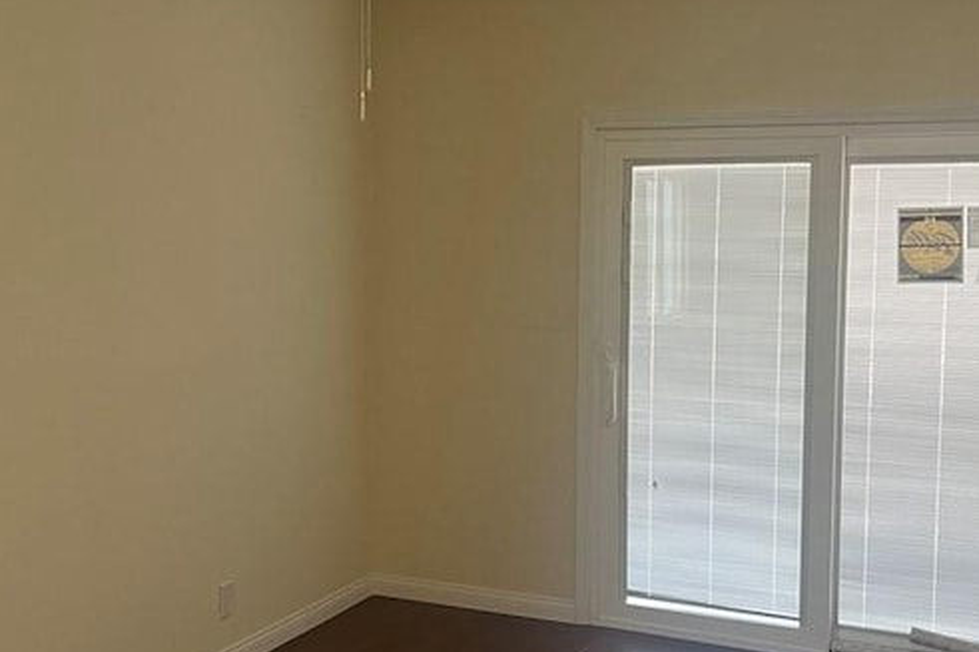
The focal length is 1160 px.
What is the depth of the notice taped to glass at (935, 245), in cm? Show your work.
Edge pixels: (930, 207), (930, 283)
Real size ≈ 27.4 cm
Size in the image = 283 − 207 = 76 px
Depth = focal length × real size ÷ size in the image = 1160 × 27.4 ÷ 76 = 418.2 cm
